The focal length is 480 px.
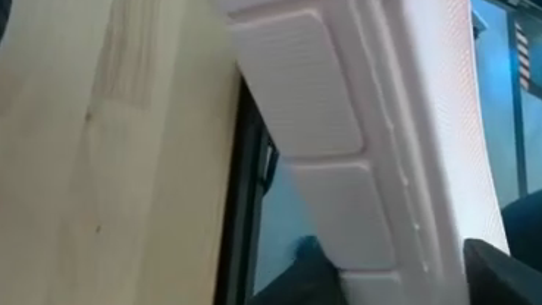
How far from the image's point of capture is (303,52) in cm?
7.7

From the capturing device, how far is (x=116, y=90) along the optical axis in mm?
329

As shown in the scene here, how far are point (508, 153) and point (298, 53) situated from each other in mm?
2161

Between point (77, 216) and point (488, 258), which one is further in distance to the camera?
point (77, 216)

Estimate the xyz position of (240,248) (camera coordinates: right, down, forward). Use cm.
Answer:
(-2.1, 6.8, 34.1)

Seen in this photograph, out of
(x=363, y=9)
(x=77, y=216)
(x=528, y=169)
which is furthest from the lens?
(x=528, y=169)

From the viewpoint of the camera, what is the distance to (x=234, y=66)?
1.243 ft

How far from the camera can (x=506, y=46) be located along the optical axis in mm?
2158

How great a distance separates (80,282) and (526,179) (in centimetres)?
211.6

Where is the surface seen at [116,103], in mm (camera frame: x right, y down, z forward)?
(-98, -31, 327)

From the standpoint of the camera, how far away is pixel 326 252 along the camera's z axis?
9.3 cm

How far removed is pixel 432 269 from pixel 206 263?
0.851 ft

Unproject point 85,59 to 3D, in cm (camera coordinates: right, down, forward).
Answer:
(-11.5, -5.8, 32.4)

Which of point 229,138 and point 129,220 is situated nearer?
point 129,220

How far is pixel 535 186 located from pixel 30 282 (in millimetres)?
2190

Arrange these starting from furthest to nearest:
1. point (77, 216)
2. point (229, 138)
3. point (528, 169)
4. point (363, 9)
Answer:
point (528, 169) → point (229, 138) → point (77, 216) → point (363, 9)

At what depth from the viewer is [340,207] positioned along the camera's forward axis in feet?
0.288

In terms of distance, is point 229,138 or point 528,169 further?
point 528,169

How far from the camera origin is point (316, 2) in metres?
0.072

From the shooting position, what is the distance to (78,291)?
0.942 ft

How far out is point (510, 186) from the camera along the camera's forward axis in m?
1.910

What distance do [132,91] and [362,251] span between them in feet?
0.893

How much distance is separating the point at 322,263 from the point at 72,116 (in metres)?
0.260
